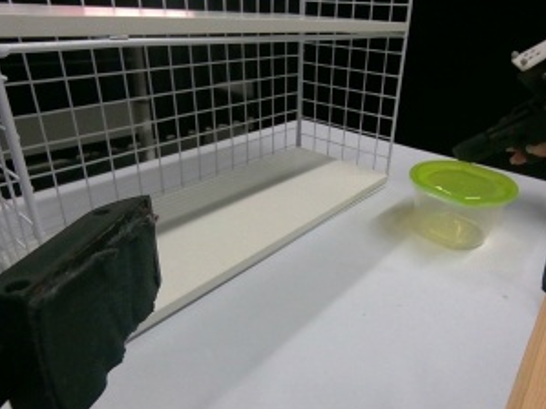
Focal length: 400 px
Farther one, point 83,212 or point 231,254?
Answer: point 83,212
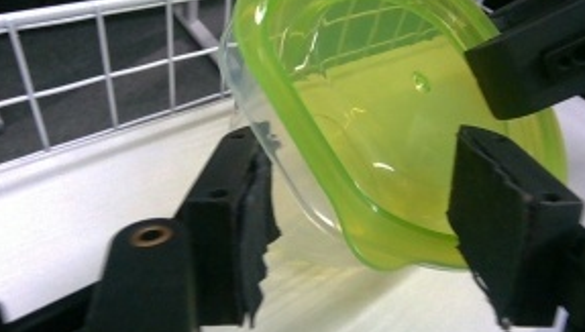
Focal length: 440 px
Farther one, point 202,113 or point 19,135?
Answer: point 19,135
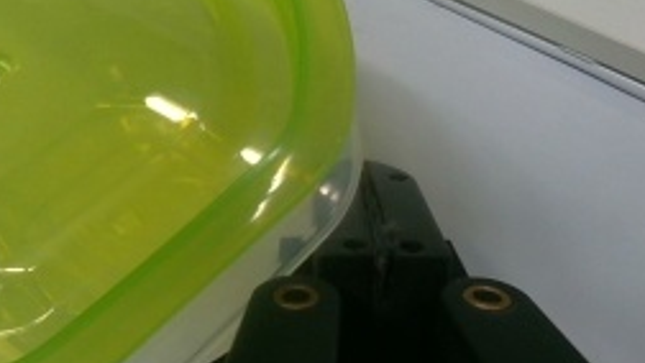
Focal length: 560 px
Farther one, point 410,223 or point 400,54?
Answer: point 400,54
